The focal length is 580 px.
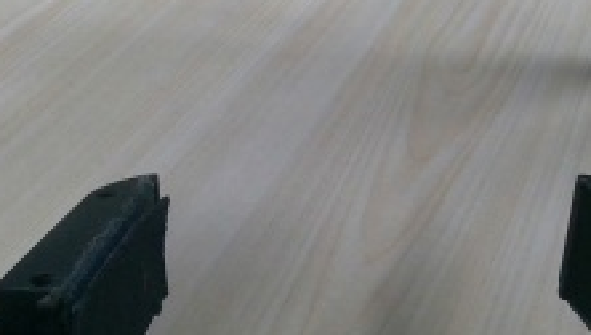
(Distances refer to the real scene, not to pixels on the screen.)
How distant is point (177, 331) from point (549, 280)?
0.109 meters

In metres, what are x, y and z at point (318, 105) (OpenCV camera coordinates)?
(0.008, -0.022, 0.209)

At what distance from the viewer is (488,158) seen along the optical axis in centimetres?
19.8

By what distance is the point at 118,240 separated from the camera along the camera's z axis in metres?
0.079

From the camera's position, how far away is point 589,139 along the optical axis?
0.206 metres

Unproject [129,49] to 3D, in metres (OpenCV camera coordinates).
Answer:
(-0.062, -0.044, 0.220)

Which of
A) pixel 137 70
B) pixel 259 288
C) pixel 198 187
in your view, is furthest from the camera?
pixel 137 70

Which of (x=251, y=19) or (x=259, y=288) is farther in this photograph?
(x=251, y=19)

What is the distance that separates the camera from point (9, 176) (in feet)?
0.594

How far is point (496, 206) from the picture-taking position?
0.609 ft

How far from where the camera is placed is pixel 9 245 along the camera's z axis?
0.167m

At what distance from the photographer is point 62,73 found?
0.210 metres

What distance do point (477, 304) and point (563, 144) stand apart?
76 mm

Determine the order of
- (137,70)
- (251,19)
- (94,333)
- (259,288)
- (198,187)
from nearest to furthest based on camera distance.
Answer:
1. (94,333)
2. (259,288)
3. (198,187)
4. (137,70)
5. (251,19)

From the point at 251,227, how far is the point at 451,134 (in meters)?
0.080

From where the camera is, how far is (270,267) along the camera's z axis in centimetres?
16.7

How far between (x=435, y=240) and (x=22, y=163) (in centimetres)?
13.1

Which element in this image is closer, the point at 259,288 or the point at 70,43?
the point at 259,288

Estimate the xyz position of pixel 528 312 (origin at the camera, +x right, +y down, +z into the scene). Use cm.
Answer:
(6.7, 4.2, 16.3)

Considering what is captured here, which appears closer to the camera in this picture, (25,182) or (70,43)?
(25,182)

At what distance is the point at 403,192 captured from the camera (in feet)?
0.611

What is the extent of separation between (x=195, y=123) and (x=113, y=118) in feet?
0.091
